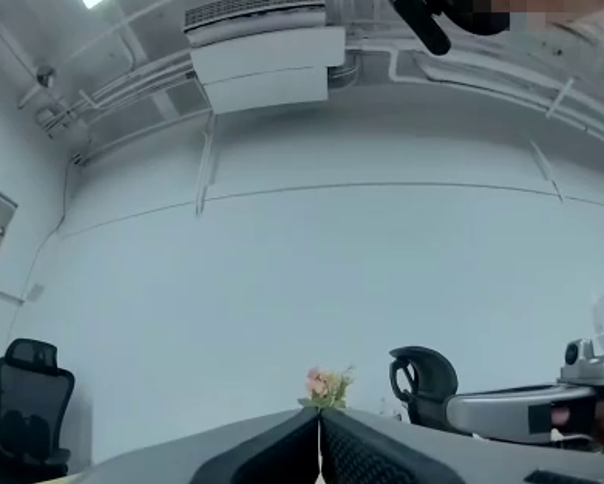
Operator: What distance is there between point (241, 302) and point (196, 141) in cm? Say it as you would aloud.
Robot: One hundred forty-nine centimetres
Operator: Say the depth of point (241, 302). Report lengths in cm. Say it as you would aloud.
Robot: One hundred fourteen centimetres
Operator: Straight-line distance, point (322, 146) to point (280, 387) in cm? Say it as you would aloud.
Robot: One hundred fifty-four centimetres
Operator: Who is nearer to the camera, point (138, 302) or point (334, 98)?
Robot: Point (138, 302)
